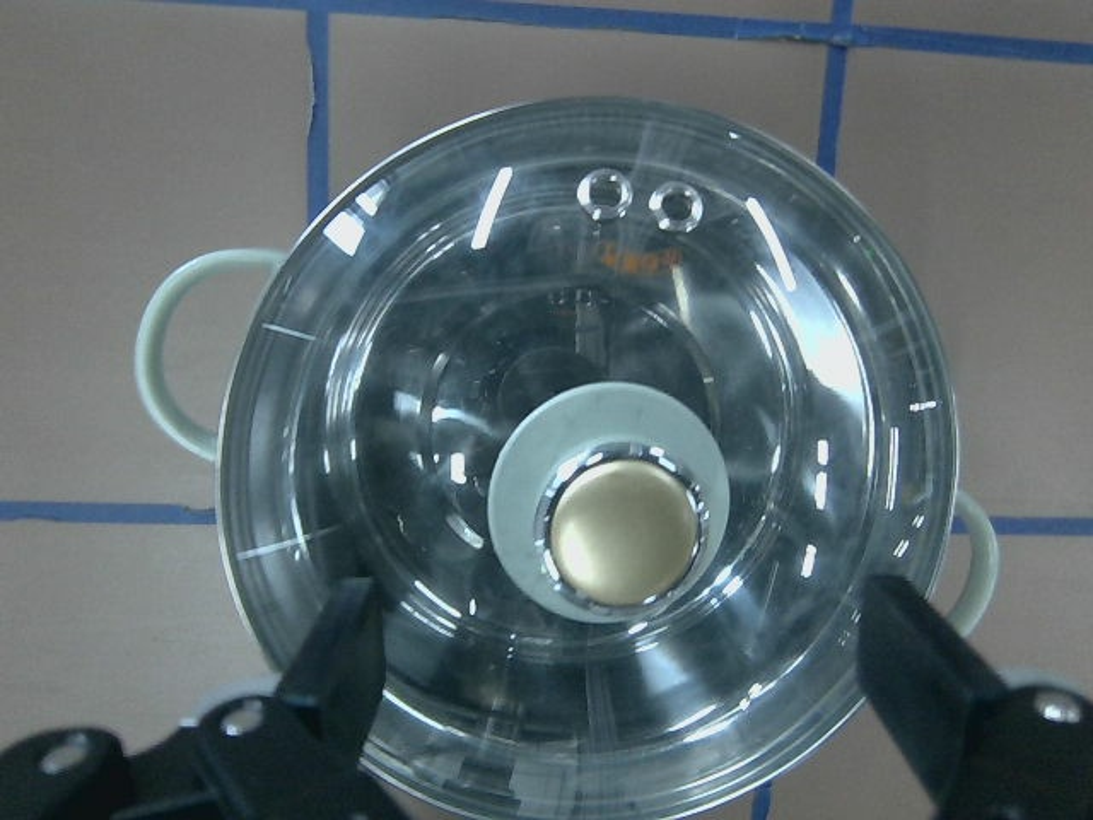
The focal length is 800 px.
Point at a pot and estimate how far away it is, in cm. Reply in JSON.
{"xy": [639, 573], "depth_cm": 19.9}
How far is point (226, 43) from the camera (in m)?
0.354
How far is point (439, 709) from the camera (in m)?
0.277
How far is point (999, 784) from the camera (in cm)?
8.2
